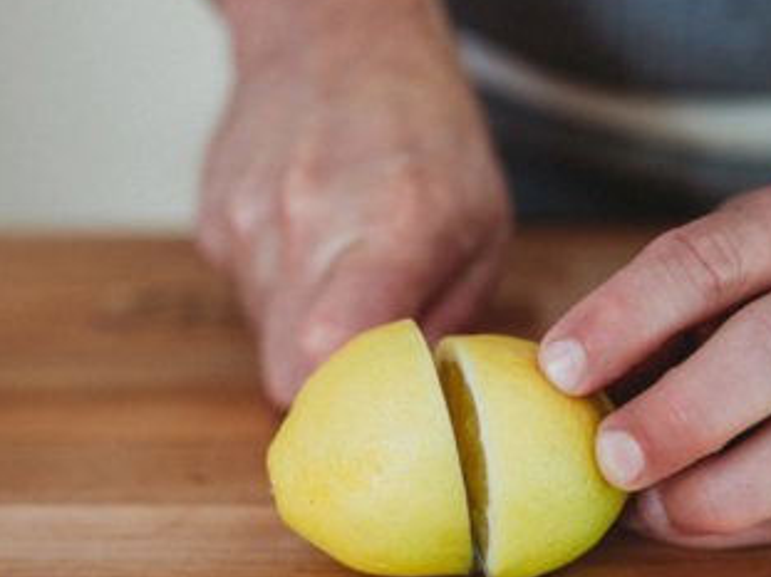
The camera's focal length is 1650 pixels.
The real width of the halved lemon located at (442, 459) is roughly 5.9cm.
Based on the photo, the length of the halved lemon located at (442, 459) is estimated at 8.7cm.
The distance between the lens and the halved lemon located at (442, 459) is 39.8cm.
